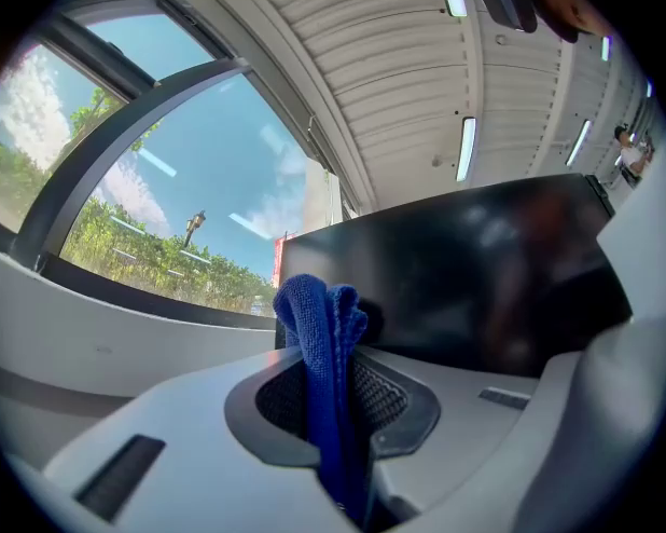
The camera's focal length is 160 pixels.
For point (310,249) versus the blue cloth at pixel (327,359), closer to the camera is the blue cloth at pixel (327,359).
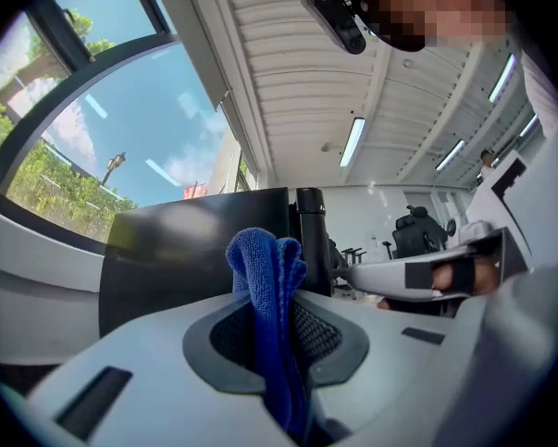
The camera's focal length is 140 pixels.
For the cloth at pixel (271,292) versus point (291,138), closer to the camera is the cloth at pixel (271,292).
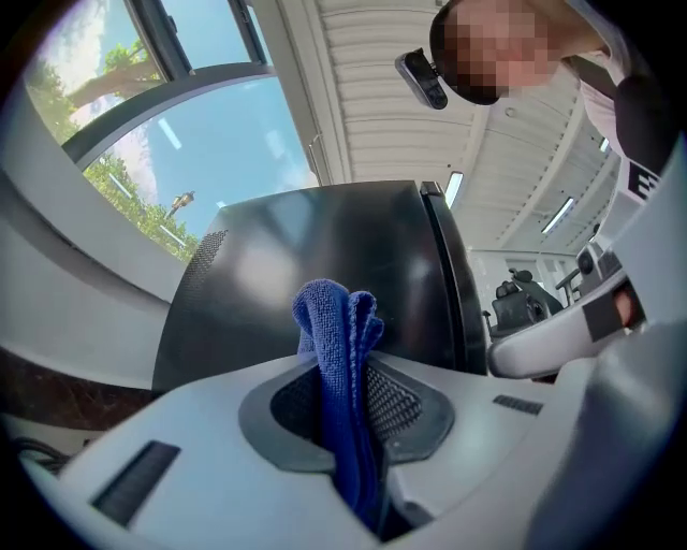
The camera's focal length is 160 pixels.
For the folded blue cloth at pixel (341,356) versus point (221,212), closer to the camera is the folded blue cloth at pixel (341,356).
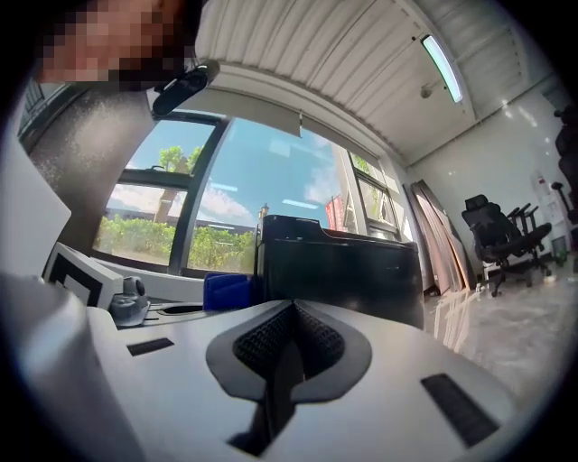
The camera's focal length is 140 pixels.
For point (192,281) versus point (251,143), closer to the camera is point (192,281).
